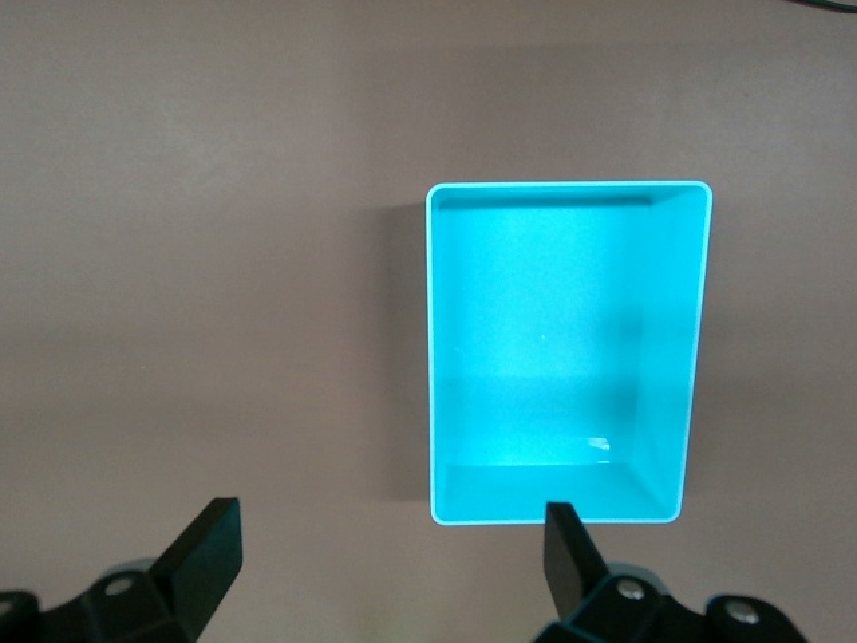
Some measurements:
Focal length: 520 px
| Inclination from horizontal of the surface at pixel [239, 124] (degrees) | 0° |
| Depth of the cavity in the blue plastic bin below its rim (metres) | 0.091 m |
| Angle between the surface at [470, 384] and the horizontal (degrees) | 0° |
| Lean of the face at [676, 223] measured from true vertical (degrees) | 4° |
